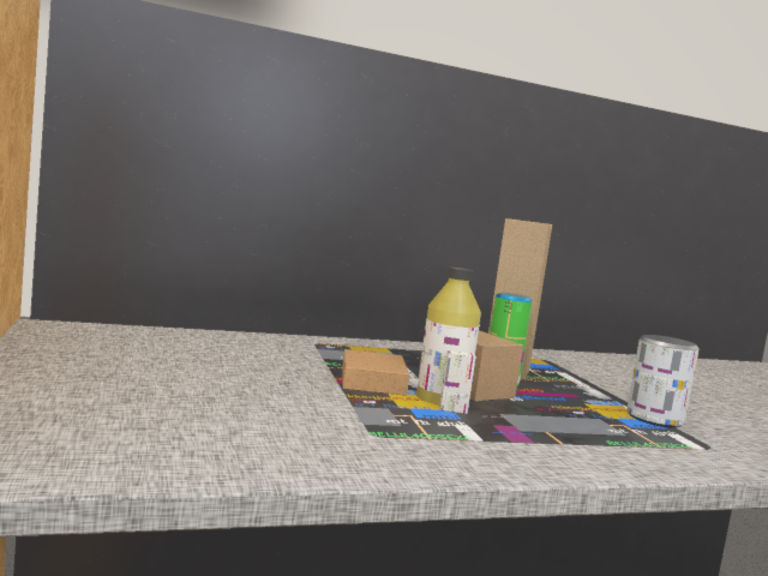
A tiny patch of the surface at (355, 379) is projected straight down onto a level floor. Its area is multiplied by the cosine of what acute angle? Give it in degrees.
90°
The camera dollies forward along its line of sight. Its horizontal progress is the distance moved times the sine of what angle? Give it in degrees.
83°
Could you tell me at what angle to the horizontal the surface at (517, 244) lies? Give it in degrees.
90°
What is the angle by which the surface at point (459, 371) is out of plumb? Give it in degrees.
0°
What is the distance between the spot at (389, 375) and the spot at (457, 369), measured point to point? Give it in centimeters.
9.6 centimetres
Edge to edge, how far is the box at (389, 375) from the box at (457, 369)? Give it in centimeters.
5.0 centimetres
